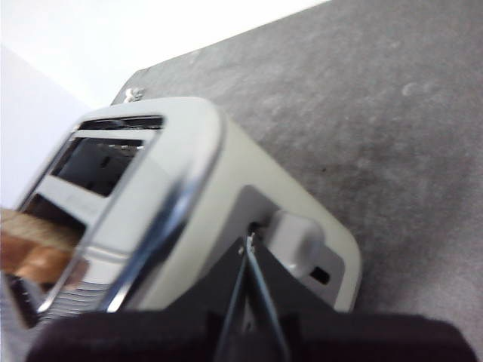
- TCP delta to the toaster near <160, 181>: Left 4.2 centimeters, up 1.4 centimeters, forward 4.4 centimeters
